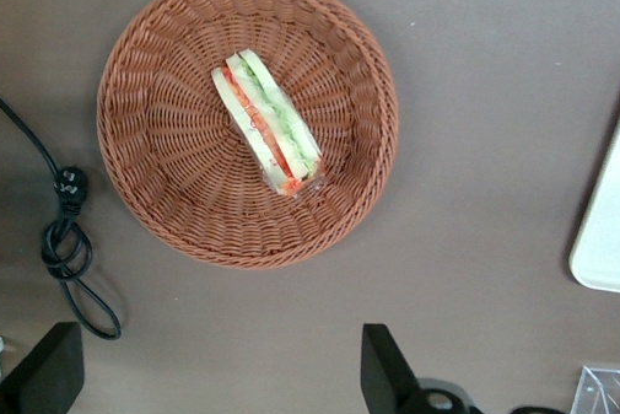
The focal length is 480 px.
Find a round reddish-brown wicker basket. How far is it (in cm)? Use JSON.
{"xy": [171, 183], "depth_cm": 52.7}
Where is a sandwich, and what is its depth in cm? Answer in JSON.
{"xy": [269, 124], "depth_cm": 41.6}
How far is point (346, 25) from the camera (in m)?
0.42
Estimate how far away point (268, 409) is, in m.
0.62
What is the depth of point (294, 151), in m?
0.40
